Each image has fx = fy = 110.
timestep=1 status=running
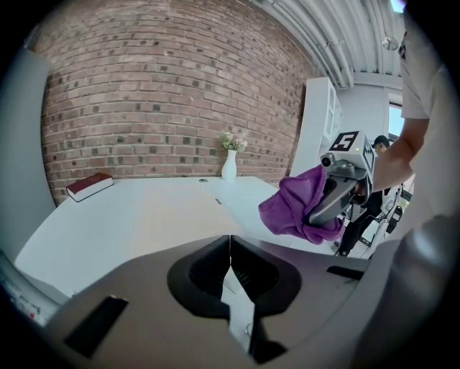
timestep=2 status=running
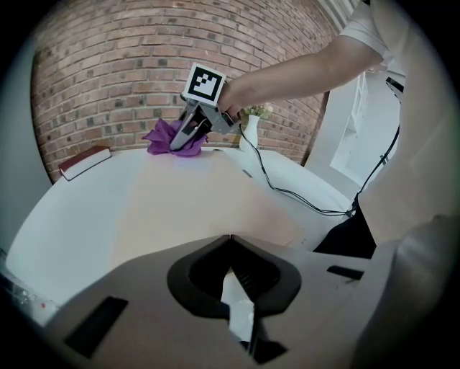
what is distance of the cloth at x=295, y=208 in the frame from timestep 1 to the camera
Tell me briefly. Roughly 12.8 centimetres from the viewpoint.
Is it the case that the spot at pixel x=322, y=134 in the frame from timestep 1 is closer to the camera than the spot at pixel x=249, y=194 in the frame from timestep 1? No
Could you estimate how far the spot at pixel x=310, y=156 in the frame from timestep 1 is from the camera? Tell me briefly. Roughly 101.9 centimetres.
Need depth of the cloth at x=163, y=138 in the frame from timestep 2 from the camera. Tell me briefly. Around 21.1 centimetres.
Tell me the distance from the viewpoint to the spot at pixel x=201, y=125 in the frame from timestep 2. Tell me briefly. 23.8 centimetres, roughly.
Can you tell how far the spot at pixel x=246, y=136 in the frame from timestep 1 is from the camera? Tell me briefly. 84.1 centimetres.
